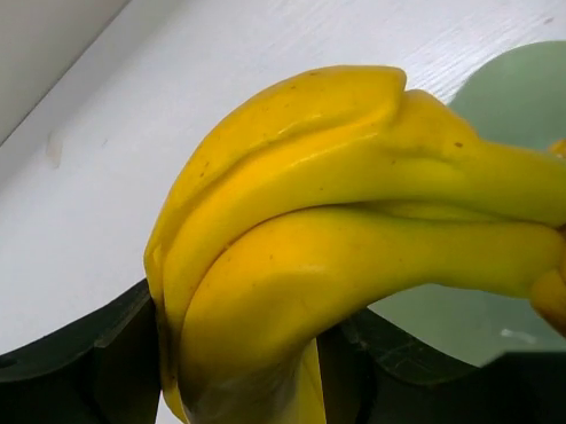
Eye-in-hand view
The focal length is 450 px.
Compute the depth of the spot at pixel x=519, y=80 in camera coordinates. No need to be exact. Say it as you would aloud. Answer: twenty-two centimetres
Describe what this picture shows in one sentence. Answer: Yellow bananas fill the middle of the view between black gripper parts, above a white surface with a pale green round object at the right.
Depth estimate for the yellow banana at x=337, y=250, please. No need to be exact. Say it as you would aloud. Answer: nine centimetres
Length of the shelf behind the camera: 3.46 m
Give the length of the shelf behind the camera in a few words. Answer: 3.46 m
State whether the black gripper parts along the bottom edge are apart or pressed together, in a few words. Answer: Apart
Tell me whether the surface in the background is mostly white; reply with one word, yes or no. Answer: Yes
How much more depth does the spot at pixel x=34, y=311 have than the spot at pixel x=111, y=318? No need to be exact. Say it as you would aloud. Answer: thirty-seven centimetres
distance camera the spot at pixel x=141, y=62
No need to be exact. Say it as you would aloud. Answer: thirty-eight centimetres
